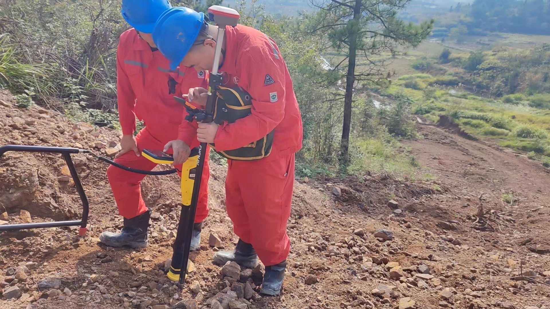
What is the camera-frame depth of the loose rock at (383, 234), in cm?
429.3
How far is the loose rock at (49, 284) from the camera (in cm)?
222.7
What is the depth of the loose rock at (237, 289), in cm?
245.7
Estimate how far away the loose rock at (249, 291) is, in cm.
247.9
